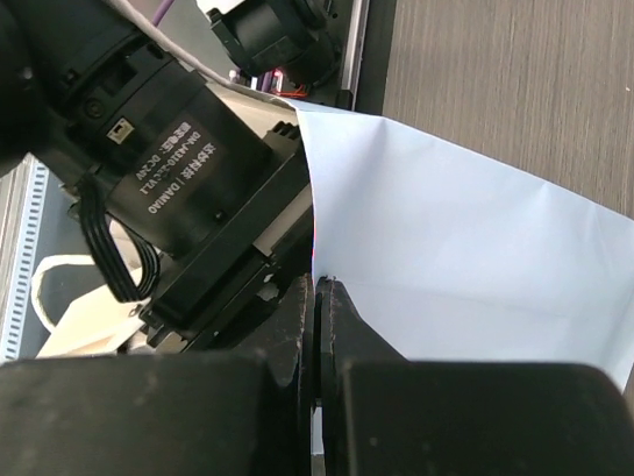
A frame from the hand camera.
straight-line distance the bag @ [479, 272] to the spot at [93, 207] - 16.6 cm
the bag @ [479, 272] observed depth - 21.5 cm
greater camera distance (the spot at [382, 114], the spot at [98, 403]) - the spot at [382, 114]
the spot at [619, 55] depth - 38.1 cm
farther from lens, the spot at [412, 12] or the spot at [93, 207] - the spot at [412, 12]
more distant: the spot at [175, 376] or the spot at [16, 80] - the spot at [16, 80]
